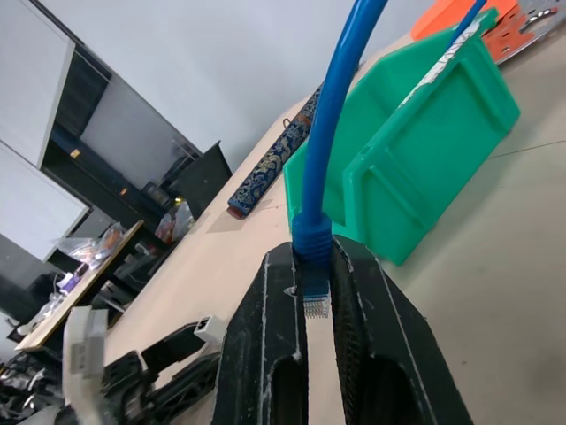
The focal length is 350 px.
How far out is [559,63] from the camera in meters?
0.25

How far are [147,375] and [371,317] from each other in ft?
0.85

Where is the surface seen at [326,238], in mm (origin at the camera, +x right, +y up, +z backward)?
(12, -6, -85)

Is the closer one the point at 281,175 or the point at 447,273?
the point at 447,273

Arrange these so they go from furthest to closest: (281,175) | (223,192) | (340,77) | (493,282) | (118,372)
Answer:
1. (223,192)
2. (281,175)
3. (118,372)
4. (493,282)
5. (340,77)

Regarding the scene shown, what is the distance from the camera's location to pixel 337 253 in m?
0.08

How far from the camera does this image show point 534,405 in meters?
0.12

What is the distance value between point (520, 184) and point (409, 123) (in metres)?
0.07

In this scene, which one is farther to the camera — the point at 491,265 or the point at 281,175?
the point at 281,175

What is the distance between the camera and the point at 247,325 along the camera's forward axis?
0.06m

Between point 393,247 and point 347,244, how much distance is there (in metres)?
0.14

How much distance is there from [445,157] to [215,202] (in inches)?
24.18

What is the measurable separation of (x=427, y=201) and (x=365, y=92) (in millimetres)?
133

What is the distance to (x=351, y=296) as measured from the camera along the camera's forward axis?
69mm

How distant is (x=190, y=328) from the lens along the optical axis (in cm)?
30.1

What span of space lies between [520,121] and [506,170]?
4.7cm

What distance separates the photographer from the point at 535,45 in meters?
0.28

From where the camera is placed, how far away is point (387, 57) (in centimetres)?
31.0

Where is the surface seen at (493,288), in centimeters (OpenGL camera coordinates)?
(10.3, -3.6, -16.5)

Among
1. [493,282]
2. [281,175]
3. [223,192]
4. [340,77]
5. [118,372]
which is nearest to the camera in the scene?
[340,77]

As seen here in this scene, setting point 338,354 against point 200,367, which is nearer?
point 338,354

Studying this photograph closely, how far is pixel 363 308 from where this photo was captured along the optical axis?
0.210ft

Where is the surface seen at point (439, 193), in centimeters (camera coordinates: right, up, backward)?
(10.4, 1.3, -22.3)
